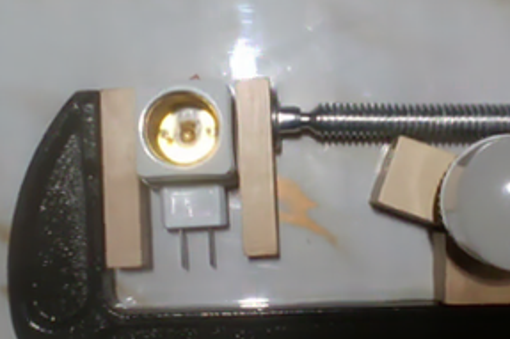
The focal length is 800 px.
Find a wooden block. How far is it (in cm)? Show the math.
Position in the image: (255, 89)
Edge pixels: (251, 78), (261, 256)
Size in pixels = √((261 - 251)² + (256 - 78)²) = 178 px
Real size ≈ 7.5 cm
Distance = focal length · real size / size in pixels = 800 · 7.5 / 178 = 33.7 cm
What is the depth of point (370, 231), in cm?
36.3
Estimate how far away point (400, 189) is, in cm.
33.5
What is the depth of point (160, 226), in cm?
36.0
